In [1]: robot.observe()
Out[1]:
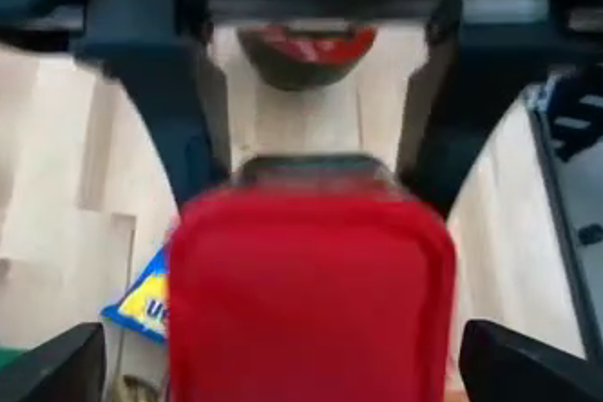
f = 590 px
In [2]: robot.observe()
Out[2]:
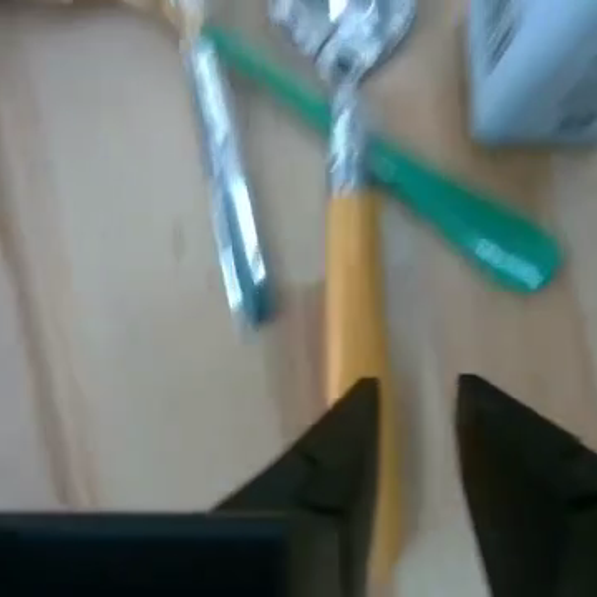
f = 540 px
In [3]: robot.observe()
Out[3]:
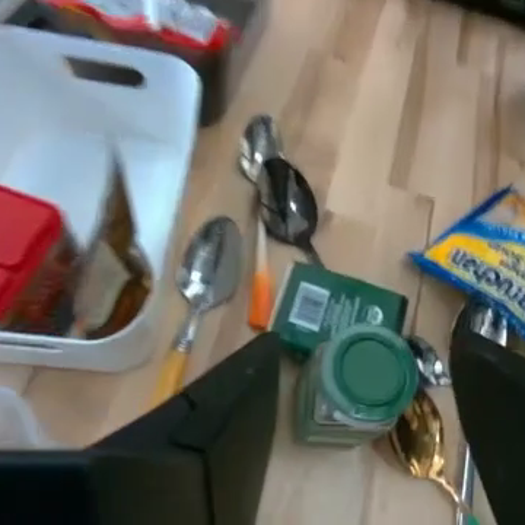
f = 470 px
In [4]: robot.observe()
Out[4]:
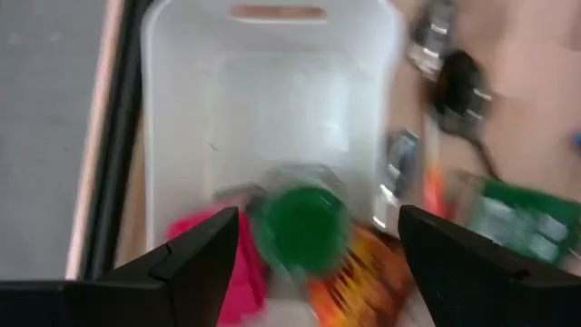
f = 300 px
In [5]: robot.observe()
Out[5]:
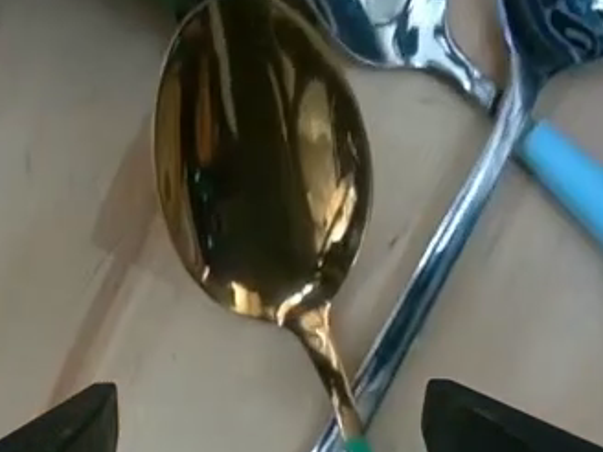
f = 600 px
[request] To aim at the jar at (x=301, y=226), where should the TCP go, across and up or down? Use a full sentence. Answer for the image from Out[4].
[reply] Lining up the fingers on the jar at (x=301, y=226) means moving them 0.6 centimeters left and 1.8 centimeters down.
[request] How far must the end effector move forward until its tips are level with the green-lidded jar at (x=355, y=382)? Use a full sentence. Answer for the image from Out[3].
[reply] Along where the gripper points, the separation between its tips and the green-lidded jar at (x=355, y=382) is 7.8 centimeters.
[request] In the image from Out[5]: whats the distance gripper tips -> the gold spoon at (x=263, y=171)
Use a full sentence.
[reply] The gold spoon at (x=263, y=171) sits 4.2 centimeters from the gripper's fingertips.
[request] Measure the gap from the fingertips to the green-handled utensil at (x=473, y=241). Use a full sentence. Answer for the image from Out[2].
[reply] Measured at the fingertips, my distance to the green-handled utensil at (x=473, y=241) is 5.0 centimeters.
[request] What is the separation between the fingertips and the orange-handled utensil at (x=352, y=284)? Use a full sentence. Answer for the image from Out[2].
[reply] The gap between the jaw tips and the orange-handled utensil at (x=352, y=284) is about 3.8 centimeters.
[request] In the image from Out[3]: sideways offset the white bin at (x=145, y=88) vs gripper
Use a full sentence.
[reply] The left-right offset of the white bin at (x=145, y=88) with respect to the end effector is 13.5 centimeters left.
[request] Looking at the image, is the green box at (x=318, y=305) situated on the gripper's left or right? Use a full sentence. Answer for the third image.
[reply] With respect to the fingers, the green box at (x=318, y=305) is located on the left.
